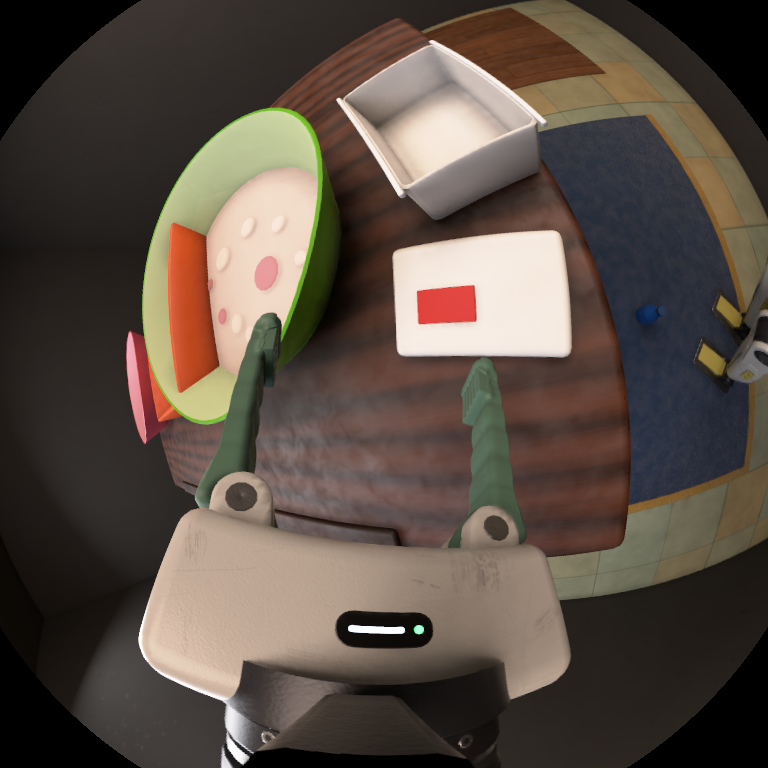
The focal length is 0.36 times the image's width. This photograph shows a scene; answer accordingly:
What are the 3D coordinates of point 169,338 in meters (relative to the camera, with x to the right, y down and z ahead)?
(-0.425, -0.090, 0.421)

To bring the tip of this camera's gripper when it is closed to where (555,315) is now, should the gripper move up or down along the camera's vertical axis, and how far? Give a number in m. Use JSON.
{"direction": "up", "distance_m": 0.041}

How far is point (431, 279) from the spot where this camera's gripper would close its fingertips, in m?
0.129

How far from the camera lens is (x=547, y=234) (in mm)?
191

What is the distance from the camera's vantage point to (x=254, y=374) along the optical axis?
4.45 inches

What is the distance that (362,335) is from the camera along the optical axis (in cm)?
33.1

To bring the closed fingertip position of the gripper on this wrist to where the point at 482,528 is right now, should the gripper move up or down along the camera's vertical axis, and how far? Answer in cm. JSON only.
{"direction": "down", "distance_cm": 6.3}

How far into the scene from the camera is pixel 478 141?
209 mm

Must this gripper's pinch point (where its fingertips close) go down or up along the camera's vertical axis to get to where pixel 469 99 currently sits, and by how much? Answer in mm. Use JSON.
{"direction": "up", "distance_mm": 335}

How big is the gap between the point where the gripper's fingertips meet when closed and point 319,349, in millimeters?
215

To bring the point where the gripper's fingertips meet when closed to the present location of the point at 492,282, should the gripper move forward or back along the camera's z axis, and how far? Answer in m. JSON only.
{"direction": "forward", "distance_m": 0.051}

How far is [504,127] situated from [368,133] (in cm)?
15.2

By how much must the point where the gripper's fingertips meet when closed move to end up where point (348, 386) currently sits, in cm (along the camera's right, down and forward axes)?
(-4.2, 2.2, 17.8)

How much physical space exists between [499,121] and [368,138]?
15.4 cm

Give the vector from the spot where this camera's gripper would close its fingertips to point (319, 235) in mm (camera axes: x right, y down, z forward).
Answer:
(-54, -115, 41)

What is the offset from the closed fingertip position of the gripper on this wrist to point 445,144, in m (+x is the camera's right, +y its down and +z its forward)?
(0.077, -0.262, 0.053)

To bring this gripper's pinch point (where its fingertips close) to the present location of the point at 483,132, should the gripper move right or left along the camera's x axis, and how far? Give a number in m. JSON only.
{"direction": "right", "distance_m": 0.118}

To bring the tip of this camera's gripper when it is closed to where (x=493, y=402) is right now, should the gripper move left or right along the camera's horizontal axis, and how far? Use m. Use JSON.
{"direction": "right", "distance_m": 0.064}

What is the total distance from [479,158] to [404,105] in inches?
8.05

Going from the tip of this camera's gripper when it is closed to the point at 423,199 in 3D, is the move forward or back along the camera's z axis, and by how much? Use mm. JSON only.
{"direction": "forward", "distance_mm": 35}
